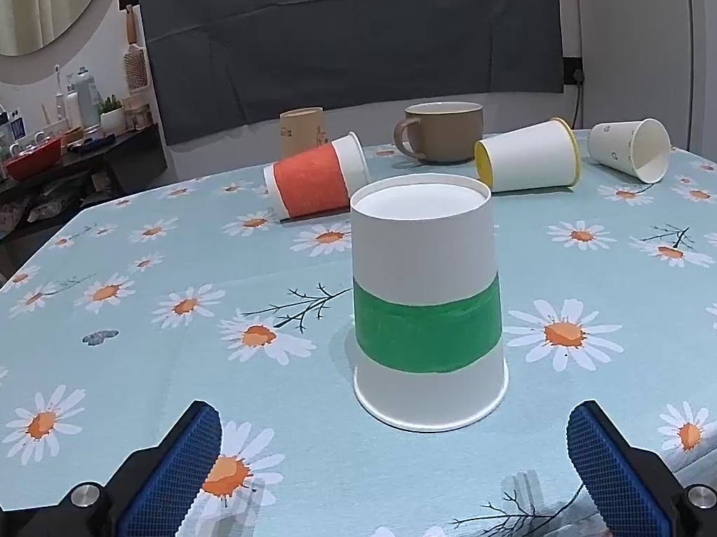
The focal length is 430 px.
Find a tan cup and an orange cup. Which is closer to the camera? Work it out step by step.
Tan cup: pixel (301, 126), depth ≈ 45.6 cm
Orange cup: pixel (316, 180), depth ≈ 37.1 cm
Comparison: 37.1 < 45.6
Closer to the camera: orange cup
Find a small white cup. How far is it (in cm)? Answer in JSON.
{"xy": [636, 148], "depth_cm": 41.5}
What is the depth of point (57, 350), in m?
0.242
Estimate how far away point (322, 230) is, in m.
0.371
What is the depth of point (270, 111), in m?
1.051
